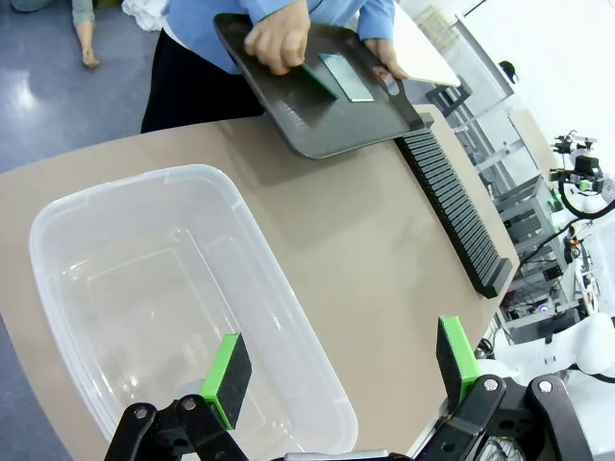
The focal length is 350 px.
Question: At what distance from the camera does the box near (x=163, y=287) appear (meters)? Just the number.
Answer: 0.365

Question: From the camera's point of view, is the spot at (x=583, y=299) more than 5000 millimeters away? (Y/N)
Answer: N

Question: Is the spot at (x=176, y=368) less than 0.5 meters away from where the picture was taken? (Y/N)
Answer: Y

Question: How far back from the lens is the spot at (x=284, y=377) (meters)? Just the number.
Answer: 0.382

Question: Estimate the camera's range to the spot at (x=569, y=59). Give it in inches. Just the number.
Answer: 106.9

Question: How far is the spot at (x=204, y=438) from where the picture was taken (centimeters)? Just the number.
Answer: 8.1

